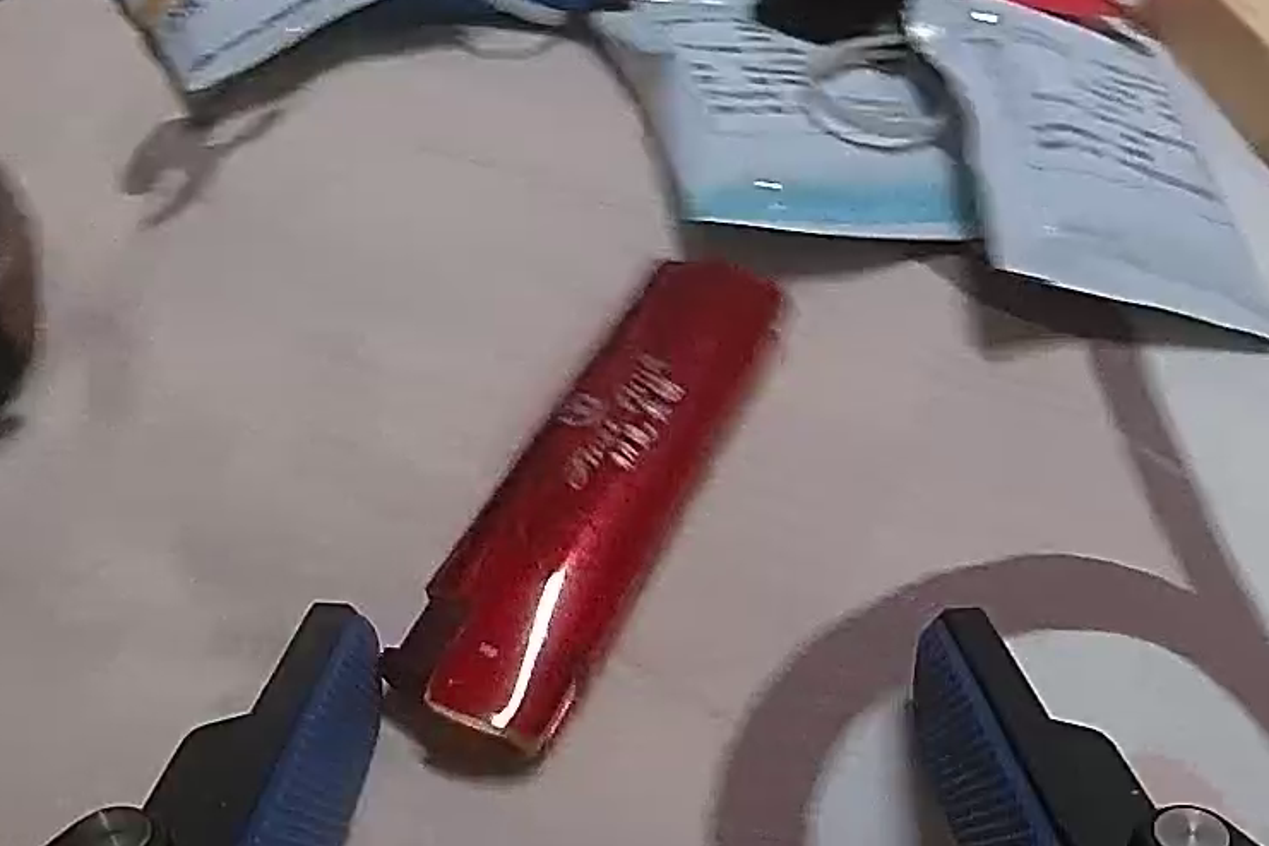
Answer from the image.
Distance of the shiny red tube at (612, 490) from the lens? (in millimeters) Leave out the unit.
132
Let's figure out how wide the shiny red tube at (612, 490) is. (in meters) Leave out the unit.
0.022
